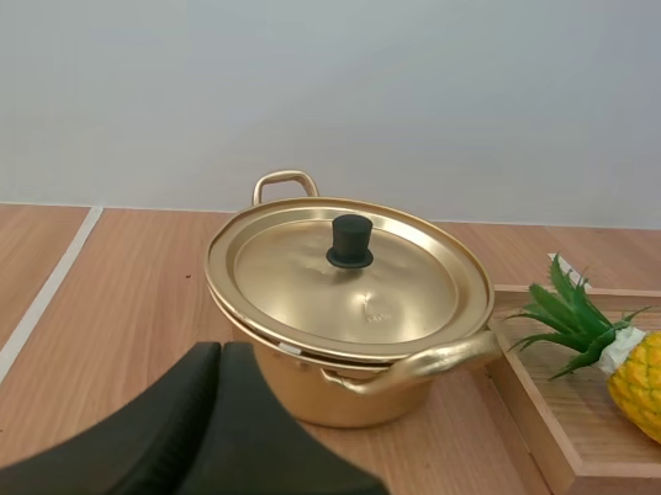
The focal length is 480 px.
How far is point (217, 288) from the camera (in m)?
0.260
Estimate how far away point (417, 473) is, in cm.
25.1
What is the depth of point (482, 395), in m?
0.301
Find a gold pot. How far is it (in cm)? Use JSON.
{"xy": [353, 319], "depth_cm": 24.8}
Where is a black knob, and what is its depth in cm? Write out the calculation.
Position in the image: (350, 240)
Opposite edges: (349, 214), (349, 269)
Size in the image = 269 - 214 = 55 px
Actual size ~ 3.2 cm
Distance = focal length * actual size / size in the image = 480 * 3.2 / 55 = 27.9 cm
